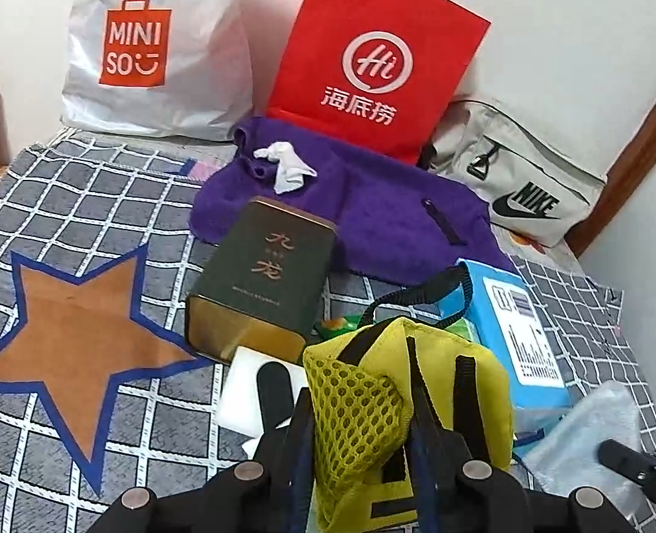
Could you tell me how far apart the dark tea tin at (262,277) and pixel (649,382) really are?
Options: 11.9 centimeters | 40.7 centimeters | 22.0 centimeters | 75.5 centimeters
Answer: 75.5 centimeters
For the log: distance between the red paper bag at (373,55) and pixel (439,94)?
Options: 10.3 centimeters | 16.3 centimeters | 6.5 centimeters | 4.1 centimeters
Answer: 10.3 centimeters
camera distance: the dark tea tin at (262,277) less than the yellow pouch at (444,354)?
Options: Yes | No
Answer: No
What's the camera depth reading for the white Miniso bag at (164,19)?
Options: 7.7 centimeters | 15.0 centimeters | 56.3 centimeters | 29.0 centimeters
Answer: 29.0 centimeters
If I'm looking through this camera, how far away is the red paper bag at (373,55)?
Options: 19.2 centimeters | 41.2 centimeters | 8.9 centimeters | 4.1 centimeters
Answer: 41.2 centimeters
How much is the distance from pixel (61,452) to the white Miniso bag at (164,19)?
Options: 74.4 centimeters | 37.5 centimeters
Answer: 37.5 centimeters
